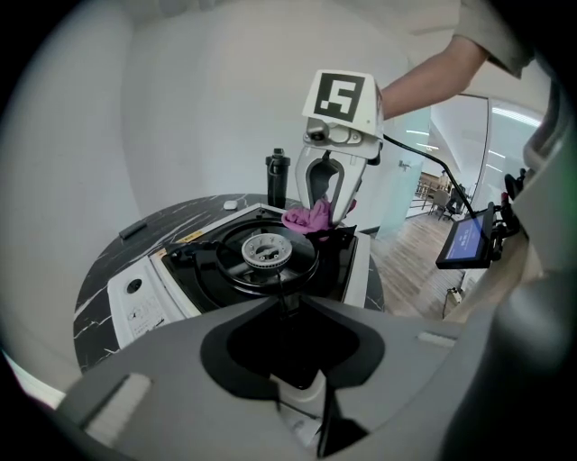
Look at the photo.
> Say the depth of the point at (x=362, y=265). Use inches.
I'd say 6.3 in.
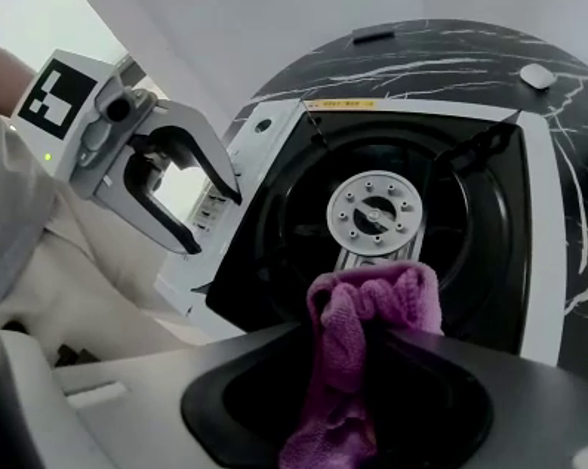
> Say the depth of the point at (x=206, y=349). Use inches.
I'd say 3.1 in.
